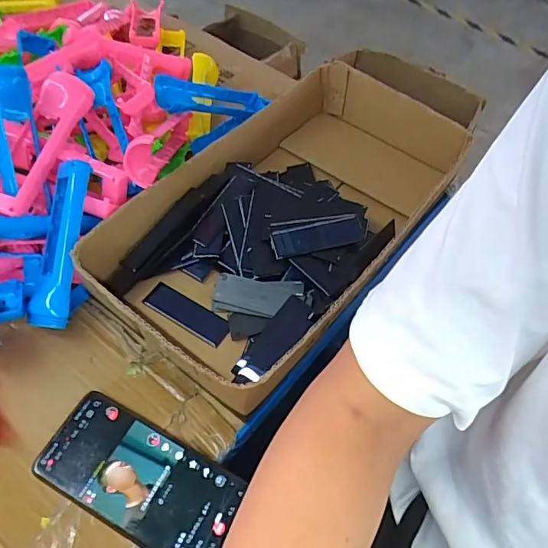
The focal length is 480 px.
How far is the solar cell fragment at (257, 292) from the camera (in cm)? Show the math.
Edges: (214, 286), (303, 295)
Actual size ≈ 8.6 cm
Size in pixels = √((303 - 214)² + (295 - 286)²) = 89 px
Distance = focal length × actual size / size in pixels = 480 × 8.6 / 89 = 46.4 cm
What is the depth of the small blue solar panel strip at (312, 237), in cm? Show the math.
Edges: (271, 246), (365, 226)
Actual size ≈ 9.5 cm
Size in pixels = √((365 - 271)² + (246 - 226)²) = 96 px
Distance = focal length × actual size / size in pixels = 480 × 9.5 / 96 = 47.5 cm
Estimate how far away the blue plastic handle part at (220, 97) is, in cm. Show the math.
Edges: (153, 85), (264, 107)
Actual size ≈ 14.0 cm
Size in pixels = √((264 - 153)² + (107 - 85)²) = 113 px
Distance = focal length × actual size / size in pixels = 480 × 14.0 / 113 = 59.5 cm
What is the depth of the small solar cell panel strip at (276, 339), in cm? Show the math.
Edges: (308, 304), (238, 381)
Actual size ≈ 9.6 cm
Size in pixels = √((308 - 238)² + (381 - 304)²) = 104 px
Distance = focal length × actual size / size in pixels = 480 × 9.6 / 104 = 44.3 cm
